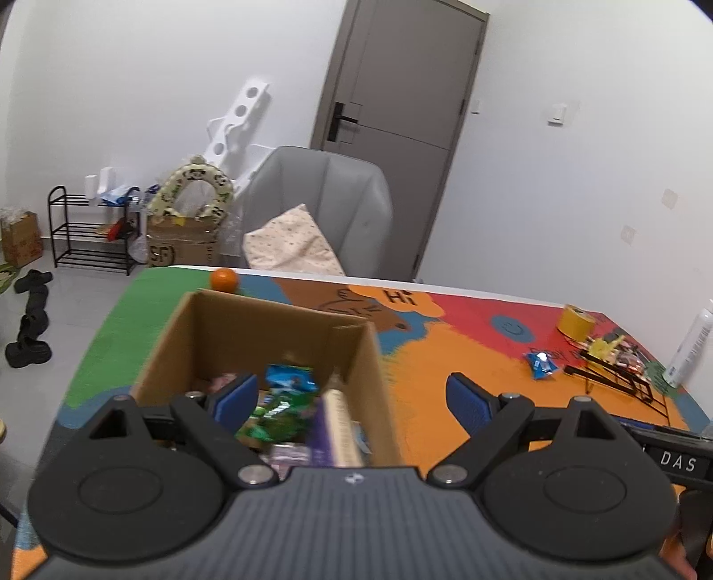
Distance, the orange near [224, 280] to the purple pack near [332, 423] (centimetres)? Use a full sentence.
Between the orange near [224, 280] and the purple pack near [332, 423], the distance is 29.2 centimetres.
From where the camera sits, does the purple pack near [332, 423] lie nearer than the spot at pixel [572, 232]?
yes
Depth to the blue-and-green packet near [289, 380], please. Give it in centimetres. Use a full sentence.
The distance between the lens and the blue-and-green packet near [289, 380] is 28.0 centimetres.
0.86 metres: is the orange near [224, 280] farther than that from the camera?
no
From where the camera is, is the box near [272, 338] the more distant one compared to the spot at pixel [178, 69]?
no
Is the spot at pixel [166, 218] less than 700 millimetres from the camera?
no
